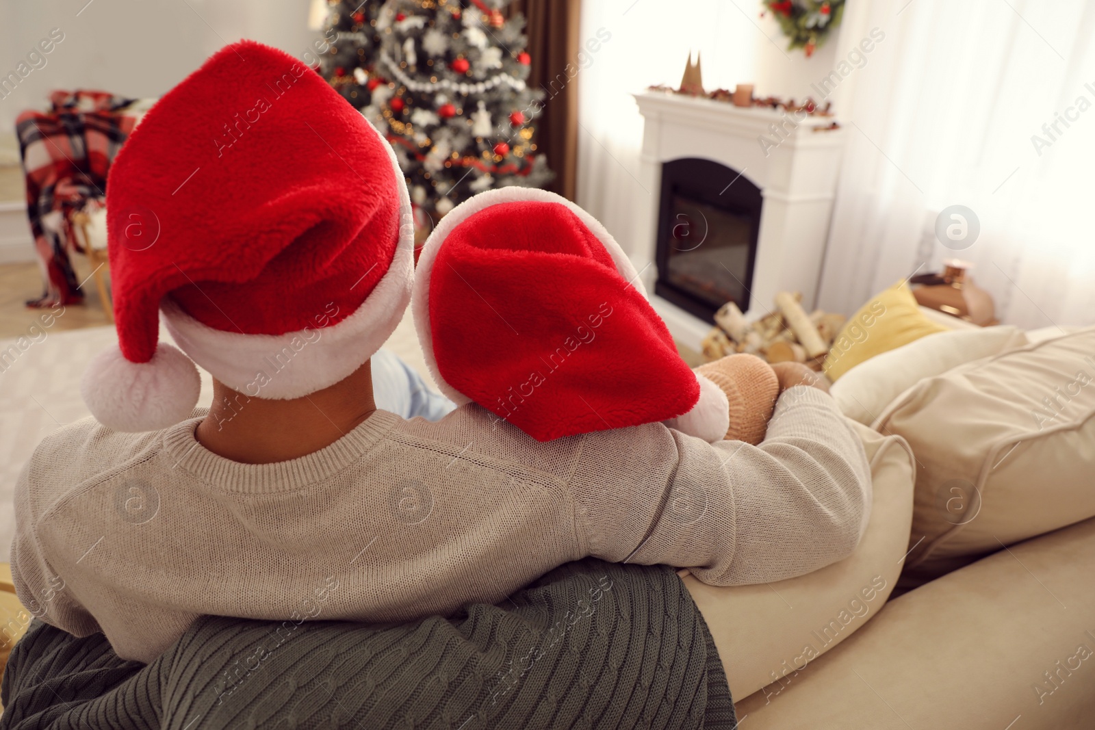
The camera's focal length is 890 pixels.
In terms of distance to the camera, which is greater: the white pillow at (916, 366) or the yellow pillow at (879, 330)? The yellow pillow
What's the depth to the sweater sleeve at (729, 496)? About 837 millimeters
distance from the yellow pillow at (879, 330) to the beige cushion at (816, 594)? About 1013 millimeters
